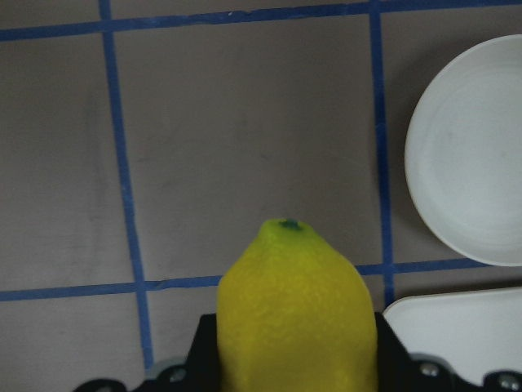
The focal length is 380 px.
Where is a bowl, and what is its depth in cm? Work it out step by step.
Pixel: (462, 154)
Endpoints: (463, 53), (463, 254)
Span in pixels = 254 - 53 = 201 px
Real span ≈ 17.0 cm
Distance = focal length × real span / span in pixels = 380 × 17.0 / 201 = 32.1 cm
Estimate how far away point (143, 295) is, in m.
0.36
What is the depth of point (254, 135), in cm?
34.6
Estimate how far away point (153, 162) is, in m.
0.35
